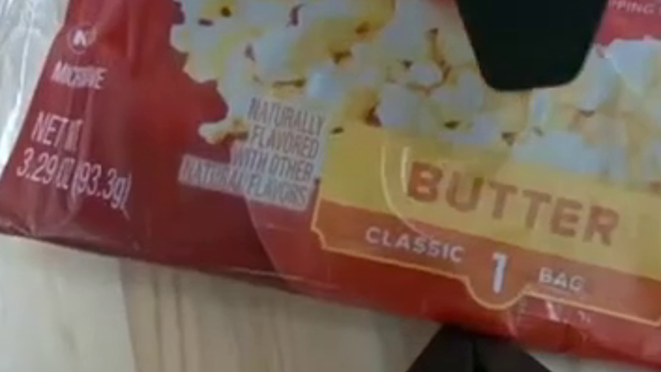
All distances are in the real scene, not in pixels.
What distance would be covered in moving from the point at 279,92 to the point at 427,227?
0.04m

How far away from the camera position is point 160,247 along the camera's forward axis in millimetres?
115

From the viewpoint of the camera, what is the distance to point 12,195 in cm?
12.0

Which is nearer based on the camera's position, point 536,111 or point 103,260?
point 536,111

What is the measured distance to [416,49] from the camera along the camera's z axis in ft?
0.36

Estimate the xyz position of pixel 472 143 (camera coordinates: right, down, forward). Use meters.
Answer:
(0.026, -0.008, 0.107)

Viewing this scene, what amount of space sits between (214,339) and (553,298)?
0.07 m

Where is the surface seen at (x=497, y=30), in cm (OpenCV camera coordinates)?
(2.6, -2.4, 9.4)

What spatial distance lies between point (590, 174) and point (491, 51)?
2.9cm

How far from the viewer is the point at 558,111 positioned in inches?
4.15

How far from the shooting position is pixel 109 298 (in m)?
0.13

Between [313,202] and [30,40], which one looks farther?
[30,40]

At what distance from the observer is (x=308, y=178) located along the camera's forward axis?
0.11m

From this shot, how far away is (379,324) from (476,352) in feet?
0.11

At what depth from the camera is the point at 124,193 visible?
117 mm

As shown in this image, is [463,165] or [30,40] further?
[30,40]

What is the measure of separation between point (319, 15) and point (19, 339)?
85 mm

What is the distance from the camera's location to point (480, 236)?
0.11 m

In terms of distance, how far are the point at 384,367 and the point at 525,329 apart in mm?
29

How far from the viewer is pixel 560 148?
0.10 meters

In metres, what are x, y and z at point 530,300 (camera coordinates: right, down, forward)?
(0.036, 0.020, 0.103)
